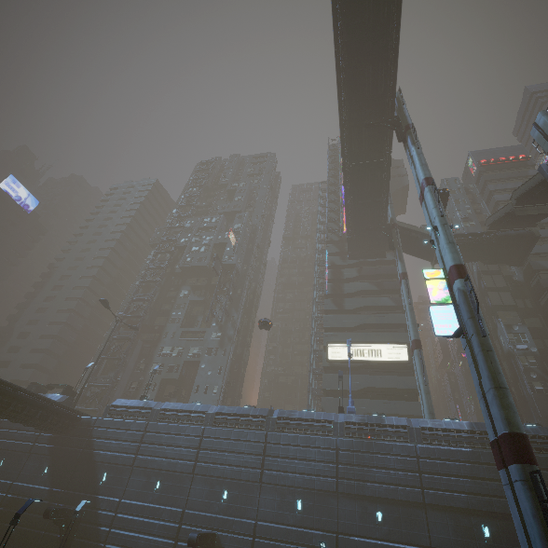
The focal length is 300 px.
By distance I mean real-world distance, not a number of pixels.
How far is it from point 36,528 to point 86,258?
199 feet

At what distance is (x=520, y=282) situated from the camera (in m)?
42.2

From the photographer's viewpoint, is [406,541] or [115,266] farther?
[115,266]

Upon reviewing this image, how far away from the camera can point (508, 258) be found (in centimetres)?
4184

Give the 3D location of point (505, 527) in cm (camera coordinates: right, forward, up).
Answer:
(1506, 1948, -1644)

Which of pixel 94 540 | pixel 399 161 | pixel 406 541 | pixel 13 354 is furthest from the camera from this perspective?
pixel 399 161

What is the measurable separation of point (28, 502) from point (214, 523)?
13119 millimetres

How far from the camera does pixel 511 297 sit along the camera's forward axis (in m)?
40.2

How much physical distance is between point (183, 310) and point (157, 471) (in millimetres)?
32144

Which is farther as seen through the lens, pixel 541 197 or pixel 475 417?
pixel 475 417

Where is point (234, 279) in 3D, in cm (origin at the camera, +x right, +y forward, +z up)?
(-775, 5840, -96)

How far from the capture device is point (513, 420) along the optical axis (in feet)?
40.4

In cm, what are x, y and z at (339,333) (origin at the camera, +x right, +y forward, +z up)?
(949, 4312, -852)

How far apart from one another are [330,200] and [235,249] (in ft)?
73.9

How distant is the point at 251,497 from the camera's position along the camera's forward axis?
23735mm

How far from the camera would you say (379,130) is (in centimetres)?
3325

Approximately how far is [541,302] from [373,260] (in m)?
22.6

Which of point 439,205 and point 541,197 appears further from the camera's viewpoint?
point 541,197

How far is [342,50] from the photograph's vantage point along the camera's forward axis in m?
28.3

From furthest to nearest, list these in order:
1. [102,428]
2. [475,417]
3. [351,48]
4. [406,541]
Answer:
1. [475,417]
2. [102,428]
3. [351,48]
4. [406,541]

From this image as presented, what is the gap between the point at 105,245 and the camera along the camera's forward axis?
75546mm

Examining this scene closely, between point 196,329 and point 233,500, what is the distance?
31773mm

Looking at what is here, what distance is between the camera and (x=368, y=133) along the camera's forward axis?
33.7m
